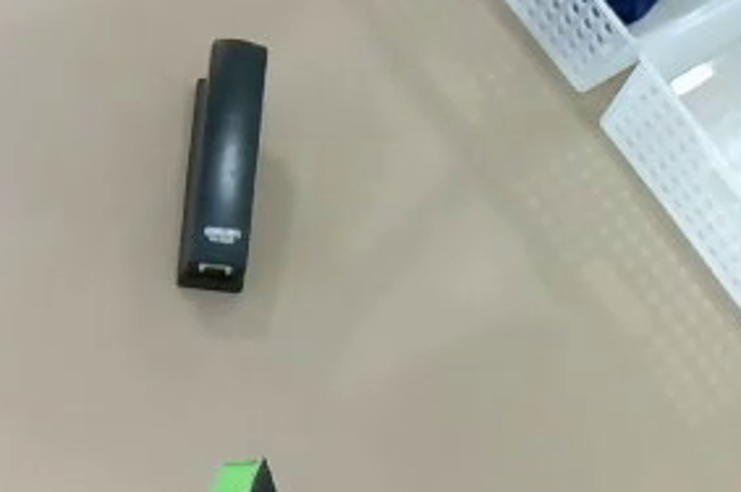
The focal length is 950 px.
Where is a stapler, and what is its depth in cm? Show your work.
Pixel: (221, 163)
Edges: (210, 288), (235, 40)
Span in the image = sqrt((235 - 210)**2 + (288 - 40)**2) = 249 px
True span ~ 12.0 cm
Distance = focal length * true span / span in the image = 950 * 12.0 / 249 = 45.8 cm
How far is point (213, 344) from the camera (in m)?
0.445
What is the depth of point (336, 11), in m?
0.559
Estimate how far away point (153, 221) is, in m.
0.461
